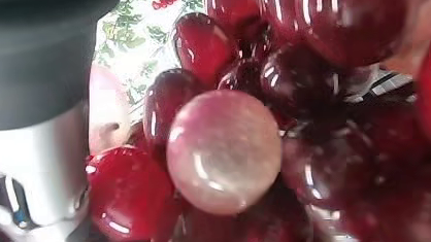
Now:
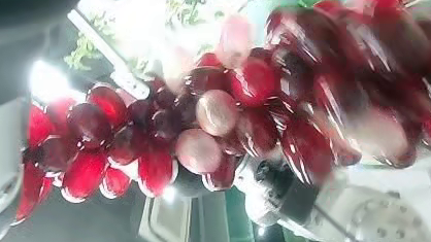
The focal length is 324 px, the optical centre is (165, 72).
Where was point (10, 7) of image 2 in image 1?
on the gripper
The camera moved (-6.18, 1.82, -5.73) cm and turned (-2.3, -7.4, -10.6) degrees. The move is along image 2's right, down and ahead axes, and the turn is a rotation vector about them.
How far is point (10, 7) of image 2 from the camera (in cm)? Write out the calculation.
In image 1: it moves with the camera, so can't triangulate
Depth ≈ 7.2 cm
